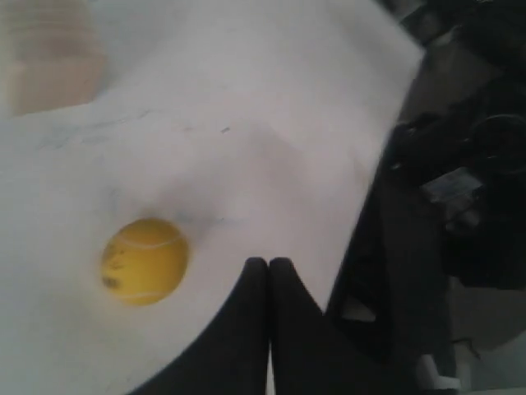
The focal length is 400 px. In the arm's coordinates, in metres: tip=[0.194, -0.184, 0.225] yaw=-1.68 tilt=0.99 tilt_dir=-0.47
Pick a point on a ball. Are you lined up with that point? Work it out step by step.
Ball: pixel (143, 261)
Going straight down, the gripper lands at: (118, 366)
Gap right in the image ≈ -0.004 m
Gap up in the image ≈ 0.057 m
Image right, in the arm's axes = (cos(yaw), sin(yaw)) = (cos(-1.68), sin(-1.68)) = (-0.109, -0.994)
Image up, in the arm's axes = (-sin(yaw), cos(yaw)) = (0.994, -0.109)
Move = gap right * image right + gap up * image up = -0.004 * (-0.109, -0.994) + 0.057 * (0.994, -0.109) = (0.057, -0.002) m
Goal = tip + move = (0.194, -0.184) + (0.057, -0.002) = (0.251, -0.186) m
Distance to move = sqrt(0.057^2 + (-0.002)^2) = 0.057 m
Lined up (within 0.02 m)? 0.057 >= 0.02, so no
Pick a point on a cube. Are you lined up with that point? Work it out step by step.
Cube: pixel (49, 66)
Going straight down, the gripper lands at: (118, 366)
Gap right in the image ≈ -0.091 m
Gap up in the image ≈ 0.182 m
Image right, in the arm's axes = (cos(yaw), sin(yaw)) = (cos(-1.68), sin(-1.68)) = (-0.109, -0.994)
Image up, in the arm's axes = (-sin(yaw), cos(yaw)) = (0.994, -0.109)
Move = gap right * image right + gap up * image up = -0.091 * (-0.109, -0.994) + 0.182 * (0.994, -0.109) = (0.191, 0.071) m
Goal = tip + move = (0.194, -0.184) + (0.191, 0.071) = (0.385, -0.113) m
Distance to move = sqrt(0.191^2 + 0.071^2) = 0.204 m
Lined up (within 0.02 m)? 0.204 >= 0.02, so no
